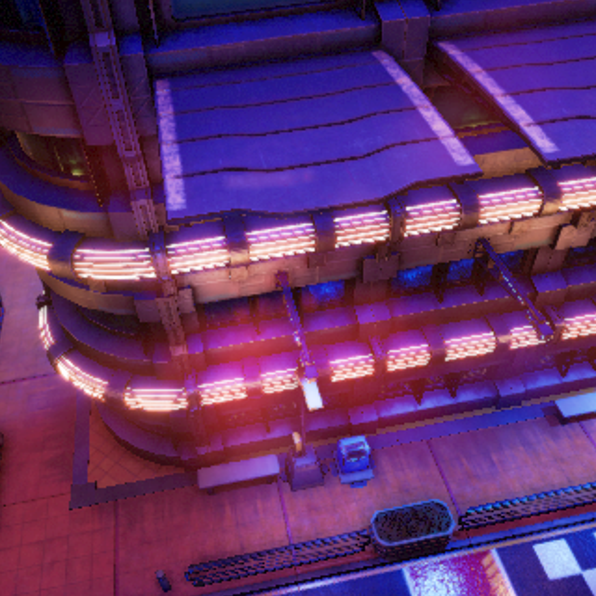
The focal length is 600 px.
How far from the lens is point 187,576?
15723 millimetres

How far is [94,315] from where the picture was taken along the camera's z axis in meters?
15.8

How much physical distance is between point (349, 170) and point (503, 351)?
10502mm

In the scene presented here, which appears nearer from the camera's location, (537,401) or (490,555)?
(490,555)

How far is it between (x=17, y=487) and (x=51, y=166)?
11312 mm

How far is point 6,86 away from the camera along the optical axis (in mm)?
10192

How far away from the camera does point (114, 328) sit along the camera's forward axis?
50.7 ft

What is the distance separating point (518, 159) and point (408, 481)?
1020cm

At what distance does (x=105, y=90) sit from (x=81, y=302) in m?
5.88

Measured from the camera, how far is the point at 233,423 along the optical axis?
1897cm

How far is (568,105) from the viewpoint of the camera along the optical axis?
29.1 feet

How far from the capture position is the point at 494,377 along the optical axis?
65.7 ft

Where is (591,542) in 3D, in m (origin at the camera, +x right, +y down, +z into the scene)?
(8.23, 6.93, 17.37)

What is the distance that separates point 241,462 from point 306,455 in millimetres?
2021

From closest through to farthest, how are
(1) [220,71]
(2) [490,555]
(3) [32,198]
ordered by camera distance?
(1) [220,71] < (3) [32,198] < (2) [490,555]

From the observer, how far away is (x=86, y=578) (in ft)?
54.1

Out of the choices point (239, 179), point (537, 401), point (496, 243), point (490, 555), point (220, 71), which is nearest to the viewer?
point (239, 179)

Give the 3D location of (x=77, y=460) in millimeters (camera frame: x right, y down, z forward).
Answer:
(-7233, 5319, 19080)

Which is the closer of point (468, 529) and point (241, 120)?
point (241, 120)

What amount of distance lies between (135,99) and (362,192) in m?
5.04

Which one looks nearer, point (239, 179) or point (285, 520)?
point (239, 179)

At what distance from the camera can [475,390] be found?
20013mm

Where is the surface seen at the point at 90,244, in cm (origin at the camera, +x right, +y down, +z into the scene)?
(-434, -110, 1215)
